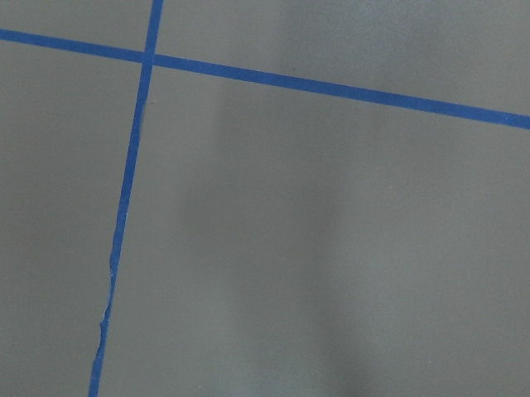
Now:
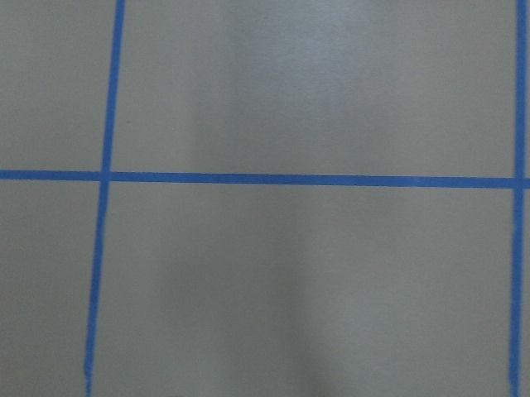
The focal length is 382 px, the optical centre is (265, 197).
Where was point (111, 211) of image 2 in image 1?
[151, 100]
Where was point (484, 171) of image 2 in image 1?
out of view
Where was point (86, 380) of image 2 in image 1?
[110, 272]
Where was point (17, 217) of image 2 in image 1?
[50, 93]
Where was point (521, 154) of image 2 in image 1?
out of view
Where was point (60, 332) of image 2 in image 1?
[87, 220]
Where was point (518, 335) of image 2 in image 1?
out of view
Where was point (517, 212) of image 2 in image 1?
out of view
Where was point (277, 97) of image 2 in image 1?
out of view
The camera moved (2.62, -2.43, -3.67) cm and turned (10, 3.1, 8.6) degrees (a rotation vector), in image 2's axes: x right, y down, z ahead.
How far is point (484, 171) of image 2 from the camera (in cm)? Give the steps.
Same point in image 1: out of view, so can't triangulate
Depth by eye ≈ 36.0 cm
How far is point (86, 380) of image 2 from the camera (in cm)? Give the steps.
Same point in image 1: (110, 272)
Lens distortion: small
Corrected for the turn = (110, 272) rotated by (-10, -3.1, -8.6) degrees = (95, 373)
Shift in x = 95 - 86 = 9 px, too small to triangulate
Depth by eye ≈ 38.3 cm
